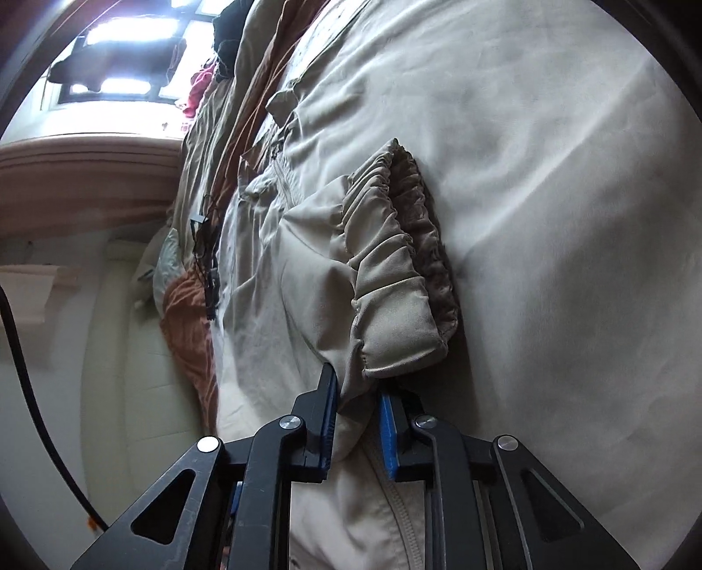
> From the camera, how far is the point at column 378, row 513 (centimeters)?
About 11.4 centimeters
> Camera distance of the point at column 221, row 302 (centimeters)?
About 56.0 centimeters
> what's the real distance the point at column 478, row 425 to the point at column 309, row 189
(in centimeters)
About 21.3 centimeters
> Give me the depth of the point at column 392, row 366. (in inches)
About 3.6 inches
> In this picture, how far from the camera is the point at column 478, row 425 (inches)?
About 3.2 inches
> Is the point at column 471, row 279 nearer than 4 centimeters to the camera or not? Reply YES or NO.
NO
